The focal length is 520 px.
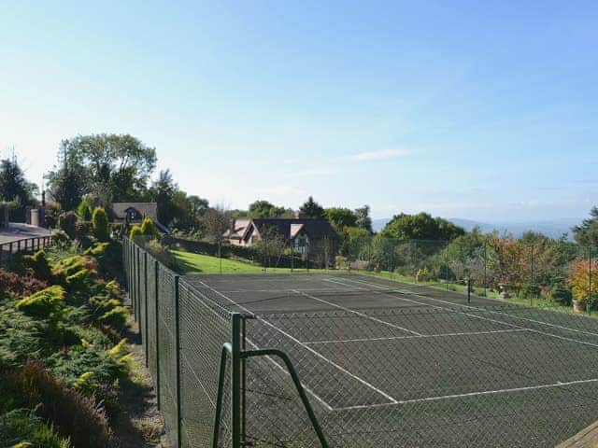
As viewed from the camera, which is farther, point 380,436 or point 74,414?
point 380,436

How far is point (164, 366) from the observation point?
7055mm

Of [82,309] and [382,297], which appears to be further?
[382,297]

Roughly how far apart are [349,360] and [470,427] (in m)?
4.26

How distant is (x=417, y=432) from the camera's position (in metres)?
7.43

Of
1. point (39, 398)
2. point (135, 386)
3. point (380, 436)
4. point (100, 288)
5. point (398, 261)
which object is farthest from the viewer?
point (398, 261)

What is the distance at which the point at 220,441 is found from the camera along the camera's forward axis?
14.5 ft

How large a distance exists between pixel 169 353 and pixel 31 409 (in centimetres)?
158

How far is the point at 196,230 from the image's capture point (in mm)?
77438

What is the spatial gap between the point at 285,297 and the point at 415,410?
1583 centimetres

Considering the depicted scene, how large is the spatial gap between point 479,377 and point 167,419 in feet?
21.7

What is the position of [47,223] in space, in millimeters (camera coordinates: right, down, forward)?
(-22641, -42, 46688)

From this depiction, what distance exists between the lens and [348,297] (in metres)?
24.6

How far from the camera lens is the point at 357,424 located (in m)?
7.73

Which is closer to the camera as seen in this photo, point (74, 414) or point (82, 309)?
point (74, 414)

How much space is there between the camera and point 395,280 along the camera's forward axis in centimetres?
3353

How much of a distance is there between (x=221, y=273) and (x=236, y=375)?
33768 mm

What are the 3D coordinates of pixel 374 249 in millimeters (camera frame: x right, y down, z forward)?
(5504, 1880, 38000)

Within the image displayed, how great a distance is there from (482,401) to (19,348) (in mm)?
7360

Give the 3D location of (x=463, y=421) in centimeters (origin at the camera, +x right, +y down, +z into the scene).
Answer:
(249, 299, 784)

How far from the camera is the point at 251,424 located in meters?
7.32

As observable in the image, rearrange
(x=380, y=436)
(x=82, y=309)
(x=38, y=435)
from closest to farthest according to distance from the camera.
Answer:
(x=38, y=435), (x=380, y=436), (x=82, y=309)

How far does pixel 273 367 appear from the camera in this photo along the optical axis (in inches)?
422
